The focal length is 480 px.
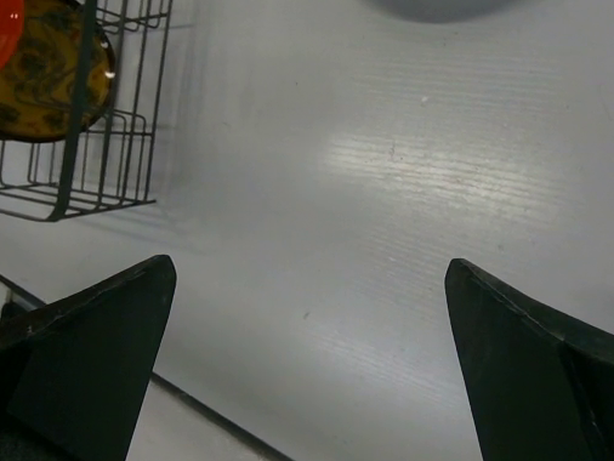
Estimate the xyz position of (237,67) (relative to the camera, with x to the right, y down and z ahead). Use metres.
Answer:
(-0.060, -0.140, 0.405)

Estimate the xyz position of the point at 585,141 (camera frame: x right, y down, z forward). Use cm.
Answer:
(15.7, -5.0, 25.8)

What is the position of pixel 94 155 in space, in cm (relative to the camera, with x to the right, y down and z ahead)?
(-22.9, -8.1, 51.6)

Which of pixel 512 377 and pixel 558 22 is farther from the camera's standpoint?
pixel 558 22

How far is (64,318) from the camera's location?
0.096m

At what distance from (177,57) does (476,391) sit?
42.0 cm

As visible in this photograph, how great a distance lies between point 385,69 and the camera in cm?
32.8

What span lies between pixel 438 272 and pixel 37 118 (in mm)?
403

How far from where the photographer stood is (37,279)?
0.575 metres

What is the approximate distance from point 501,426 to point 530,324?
0.028 meters

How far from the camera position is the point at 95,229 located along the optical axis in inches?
20.21

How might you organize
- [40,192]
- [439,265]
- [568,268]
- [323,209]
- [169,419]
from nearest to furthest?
[568,268] < [439,265] < [323,209] < [169,419] < [40,192]

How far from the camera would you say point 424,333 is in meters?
0.310

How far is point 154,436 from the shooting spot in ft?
1.466

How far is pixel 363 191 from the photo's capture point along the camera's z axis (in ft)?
1.103

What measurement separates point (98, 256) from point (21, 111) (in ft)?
0.524

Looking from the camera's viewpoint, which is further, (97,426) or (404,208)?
(404,208)

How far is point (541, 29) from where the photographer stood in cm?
27.1

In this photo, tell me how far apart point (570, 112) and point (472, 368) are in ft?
0.670

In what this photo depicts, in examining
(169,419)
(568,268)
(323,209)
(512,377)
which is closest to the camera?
(512,377)

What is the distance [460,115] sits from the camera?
29.8 cm

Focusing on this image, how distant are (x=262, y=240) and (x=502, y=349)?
0.297m

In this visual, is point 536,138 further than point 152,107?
No
